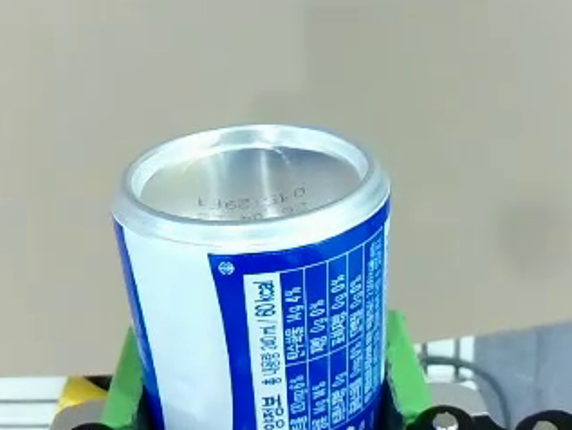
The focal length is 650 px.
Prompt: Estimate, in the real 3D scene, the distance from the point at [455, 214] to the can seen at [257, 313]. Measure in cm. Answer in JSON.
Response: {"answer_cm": 28}

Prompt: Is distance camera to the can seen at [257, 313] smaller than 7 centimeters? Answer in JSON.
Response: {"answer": false}

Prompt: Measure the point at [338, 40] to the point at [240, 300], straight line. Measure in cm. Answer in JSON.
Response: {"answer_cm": 25}

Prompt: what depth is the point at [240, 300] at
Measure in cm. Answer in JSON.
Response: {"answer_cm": 10}

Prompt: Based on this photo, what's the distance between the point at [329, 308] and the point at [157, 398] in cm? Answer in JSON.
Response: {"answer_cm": 4}

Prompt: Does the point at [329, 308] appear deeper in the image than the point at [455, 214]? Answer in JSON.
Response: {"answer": false}

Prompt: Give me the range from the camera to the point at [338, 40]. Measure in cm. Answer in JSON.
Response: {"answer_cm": 33}

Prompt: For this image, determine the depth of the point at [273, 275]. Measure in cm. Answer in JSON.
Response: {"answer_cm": 10}

